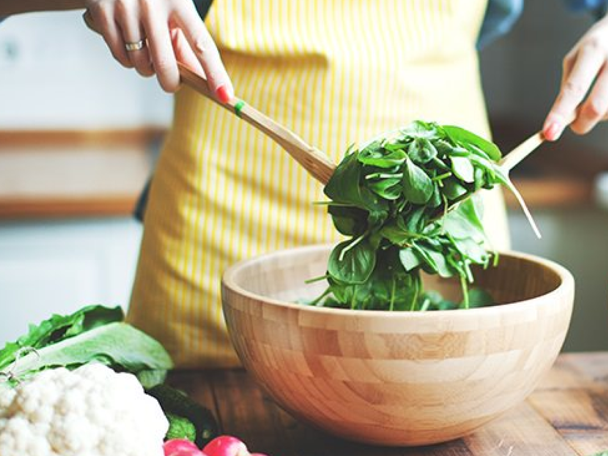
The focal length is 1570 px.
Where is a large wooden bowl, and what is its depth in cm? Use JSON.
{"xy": [395, 347], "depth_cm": 116.1}
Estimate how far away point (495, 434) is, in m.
1.294
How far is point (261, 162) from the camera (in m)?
1.565
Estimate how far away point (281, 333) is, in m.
1.189
